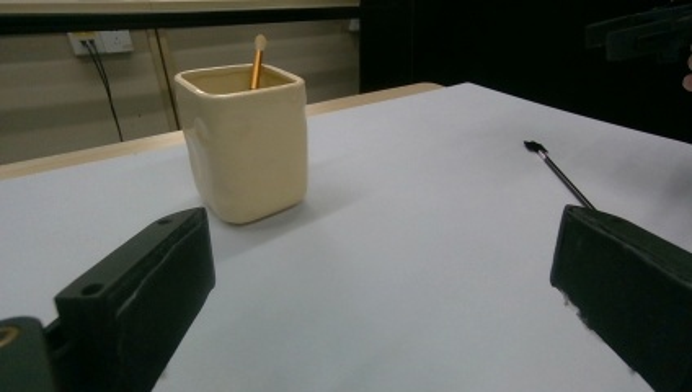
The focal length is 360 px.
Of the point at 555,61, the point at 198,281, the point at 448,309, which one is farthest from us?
the point at 555,61

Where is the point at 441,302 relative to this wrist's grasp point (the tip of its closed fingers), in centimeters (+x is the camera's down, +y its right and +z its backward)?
(6.3, 5.3, -12.0)

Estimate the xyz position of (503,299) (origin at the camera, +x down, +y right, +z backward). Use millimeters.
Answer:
(70, 106, -238)

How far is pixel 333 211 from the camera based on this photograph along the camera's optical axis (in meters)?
0.32

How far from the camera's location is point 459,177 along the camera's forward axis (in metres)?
0.38

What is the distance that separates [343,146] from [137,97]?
1213 mm

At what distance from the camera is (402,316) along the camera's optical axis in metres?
0.22

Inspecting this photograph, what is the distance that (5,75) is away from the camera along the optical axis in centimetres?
106.4

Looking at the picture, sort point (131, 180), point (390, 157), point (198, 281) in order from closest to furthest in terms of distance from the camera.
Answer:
point (198, 281), point (131, 180), point (390, 157)

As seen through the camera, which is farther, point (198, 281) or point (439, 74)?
point (439, 74)

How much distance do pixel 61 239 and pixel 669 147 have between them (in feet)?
2.23

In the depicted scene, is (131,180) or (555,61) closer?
(131,180)

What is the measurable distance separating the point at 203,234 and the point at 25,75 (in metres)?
1.45

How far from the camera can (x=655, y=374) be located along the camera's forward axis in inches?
2.37

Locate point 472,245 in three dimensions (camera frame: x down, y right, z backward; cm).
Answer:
(4.0, 10.1, -28.4)

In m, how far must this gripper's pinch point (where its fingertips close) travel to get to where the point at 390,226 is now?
0.19

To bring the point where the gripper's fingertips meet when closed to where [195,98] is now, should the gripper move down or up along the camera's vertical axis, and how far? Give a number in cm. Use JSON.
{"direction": "up", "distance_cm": 7.3}

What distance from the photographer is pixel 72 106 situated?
1196 millimetres

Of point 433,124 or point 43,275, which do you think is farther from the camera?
point 433,124

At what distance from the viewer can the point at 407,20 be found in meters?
1.44

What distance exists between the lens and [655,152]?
0.45 m

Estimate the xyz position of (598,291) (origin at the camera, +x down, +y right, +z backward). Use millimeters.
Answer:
(19, 50, -70)

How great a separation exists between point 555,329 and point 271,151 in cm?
22.7

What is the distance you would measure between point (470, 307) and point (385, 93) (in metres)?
0.54

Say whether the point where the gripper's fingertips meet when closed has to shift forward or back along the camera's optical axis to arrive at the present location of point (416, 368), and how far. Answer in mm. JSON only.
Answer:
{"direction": "forward", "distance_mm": 80}

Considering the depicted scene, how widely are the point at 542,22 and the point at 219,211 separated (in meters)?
1.16

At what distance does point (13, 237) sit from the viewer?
0.27 m
